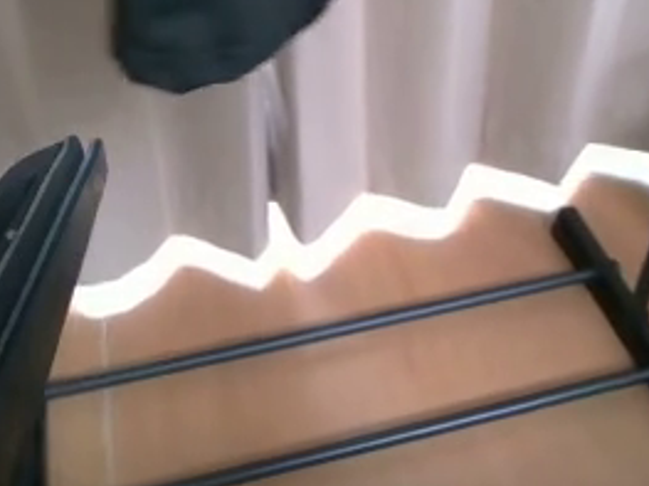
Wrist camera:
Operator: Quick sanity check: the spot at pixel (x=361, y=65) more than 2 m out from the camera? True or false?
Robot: False.
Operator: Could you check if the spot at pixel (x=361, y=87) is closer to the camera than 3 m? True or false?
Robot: True.
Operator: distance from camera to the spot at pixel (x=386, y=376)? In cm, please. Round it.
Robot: Approx. 102 cm.
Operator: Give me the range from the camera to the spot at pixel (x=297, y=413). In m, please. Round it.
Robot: Approx. 0.99 m.
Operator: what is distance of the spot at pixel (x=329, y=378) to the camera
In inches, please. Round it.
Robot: Approx. 40 in.
